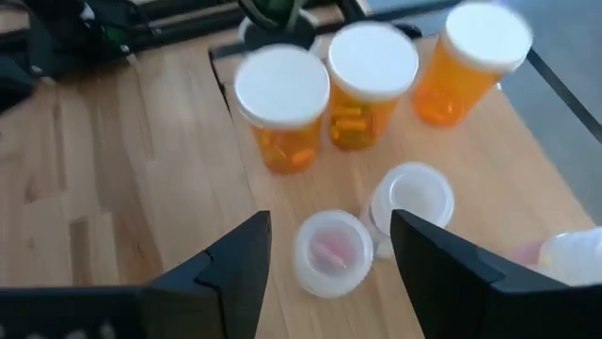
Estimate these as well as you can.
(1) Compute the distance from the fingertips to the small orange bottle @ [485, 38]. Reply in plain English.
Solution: The gap from the gripper tips to the small orange bottle @ [485, 38] is around 0.128 m.
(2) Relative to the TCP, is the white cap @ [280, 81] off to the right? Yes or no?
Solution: No.
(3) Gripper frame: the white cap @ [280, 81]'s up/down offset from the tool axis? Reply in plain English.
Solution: In the gripper frame, the white cap @ [280, 81]'s up/down displacement from the approach line is 0.044 m up.
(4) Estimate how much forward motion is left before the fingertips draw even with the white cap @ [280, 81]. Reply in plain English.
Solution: Along the gripper's pointing direction, the white cap @ [280, 81] lies ahead of the fingertips by 0.053 m.
